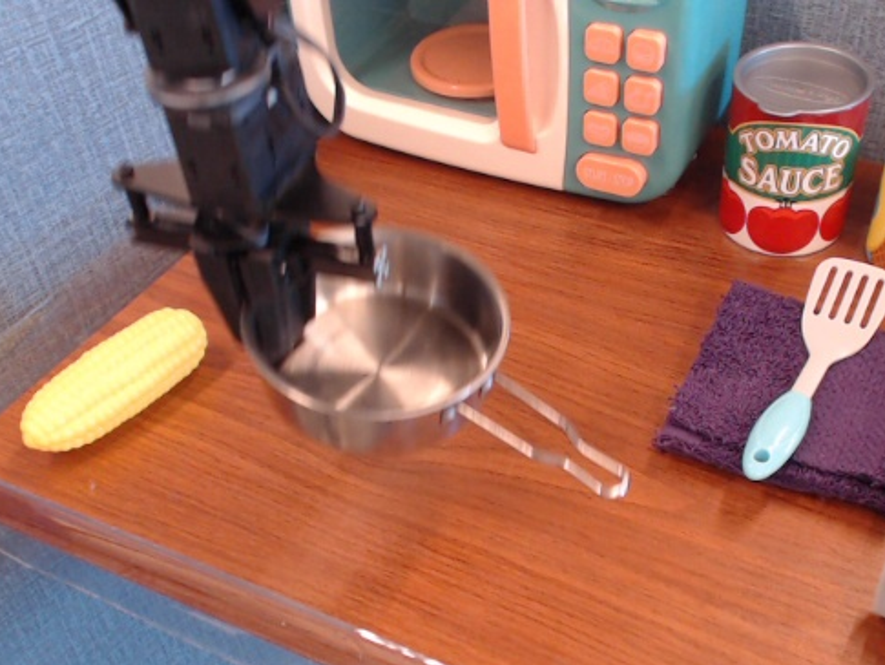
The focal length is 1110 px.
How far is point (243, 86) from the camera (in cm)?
34.6
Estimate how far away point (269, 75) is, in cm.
35.5
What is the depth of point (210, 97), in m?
0.343
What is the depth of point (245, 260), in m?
0.406
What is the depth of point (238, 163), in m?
0.366
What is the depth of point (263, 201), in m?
0.377
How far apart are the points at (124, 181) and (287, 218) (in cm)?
6.6
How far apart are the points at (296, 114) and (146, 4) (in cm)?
6.6
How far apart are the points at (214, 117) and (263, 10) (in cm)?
3.7
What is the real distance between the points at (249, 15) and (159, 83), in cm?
3.6
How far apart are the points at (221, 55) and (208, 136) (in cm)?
3.0
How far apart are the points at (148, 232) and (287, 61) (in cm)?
8.7
